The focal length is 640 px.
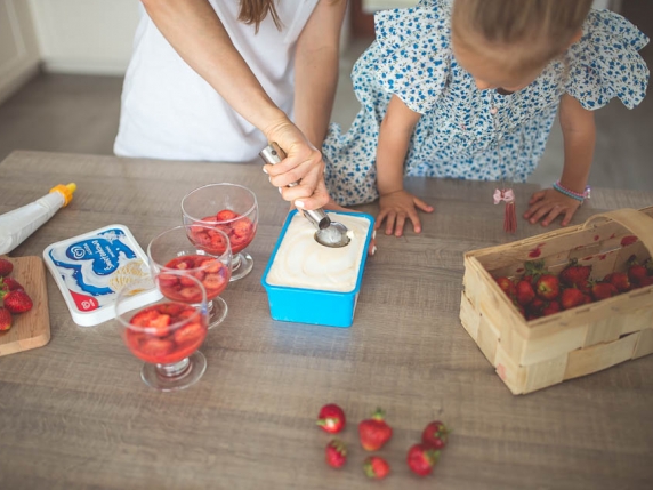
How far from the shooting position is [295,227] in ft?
3.71

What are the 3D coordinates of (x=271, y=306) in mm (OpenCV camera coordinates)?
(-90, 100, 1044)

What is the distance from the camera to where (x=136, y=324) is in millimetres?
897

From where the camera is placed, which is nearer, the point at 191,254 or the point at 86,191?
the point at 191,254

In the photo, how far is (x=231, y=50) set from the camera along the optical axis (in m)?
1.20

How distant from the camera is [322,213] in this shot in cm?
111

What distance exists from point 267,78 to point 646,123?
246 centimetres

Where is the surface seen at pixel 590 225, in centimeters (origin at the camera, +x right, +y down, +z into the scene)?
(42, -3, 103)

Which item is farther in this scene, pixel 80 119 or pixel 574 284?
pixel 80 119

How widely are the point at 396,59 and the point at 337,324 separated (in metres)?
0.55

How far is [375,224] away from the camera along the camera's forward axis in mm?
1251

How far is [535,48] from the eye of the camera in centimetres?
100

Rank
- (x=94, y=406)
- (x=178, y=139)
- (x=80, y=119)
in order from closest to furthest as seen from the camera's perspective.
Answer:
1. (x=94, y=406)
2. (x=178, y=139)
3. (x=80, y=119)

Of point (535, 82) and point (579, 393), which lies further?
point (535, 82)

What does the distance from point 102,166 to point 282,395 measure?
0.82 metres

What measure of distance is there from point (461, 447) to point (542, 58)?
61 cm

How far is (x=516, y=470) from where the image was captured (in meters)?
0.83

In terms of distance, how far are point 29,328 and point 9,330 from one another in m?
0.03

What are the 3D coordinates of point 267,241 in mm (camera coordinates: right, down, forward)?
(-113, -7, 1236)

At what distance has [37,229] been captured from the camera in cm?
126

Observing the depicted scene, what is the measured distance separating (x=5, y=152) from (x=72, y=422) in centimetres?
260

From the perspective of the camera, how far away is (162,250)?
1052mm

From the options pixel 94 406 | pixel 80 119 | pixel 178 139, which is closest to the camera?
pixel 94 406
